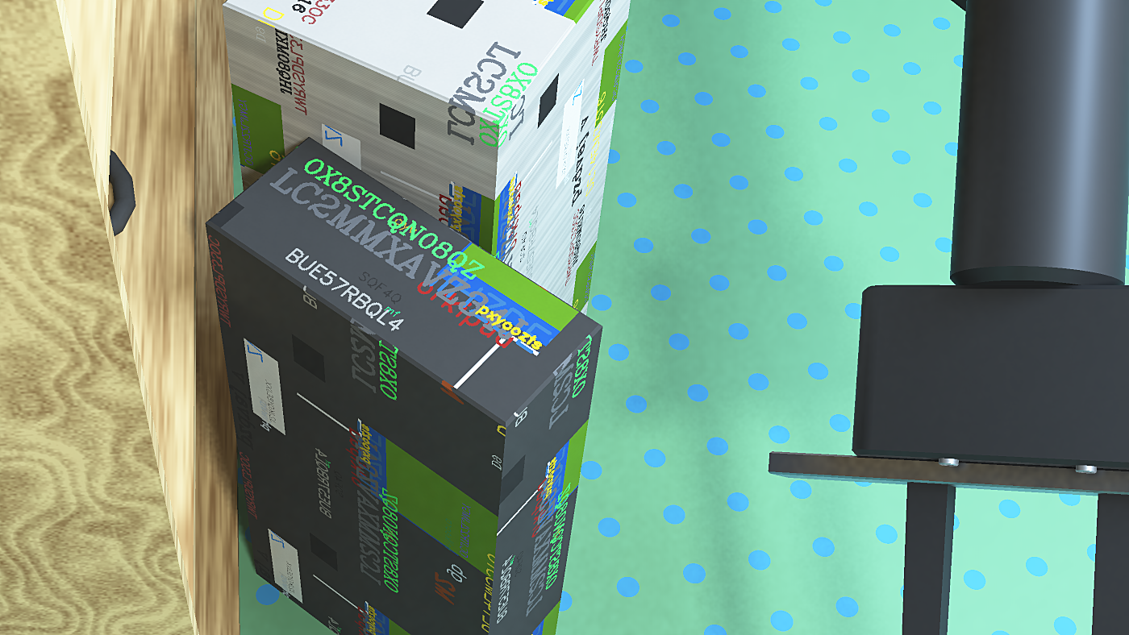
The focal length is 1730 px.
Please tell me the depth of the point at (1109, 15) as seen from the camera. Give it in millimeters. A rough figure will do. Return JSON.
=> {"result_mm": 433}
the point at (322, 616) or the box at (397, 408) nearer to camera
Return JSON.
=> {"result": "box at (397, 408)"}
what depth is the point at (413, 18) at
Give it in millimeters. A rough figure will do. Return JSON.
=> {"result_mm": 422}
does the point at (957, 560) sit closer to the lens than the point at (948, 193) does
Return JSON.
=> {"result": true}
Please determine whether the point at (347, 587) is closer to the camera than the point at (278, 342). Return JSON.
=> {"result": false}
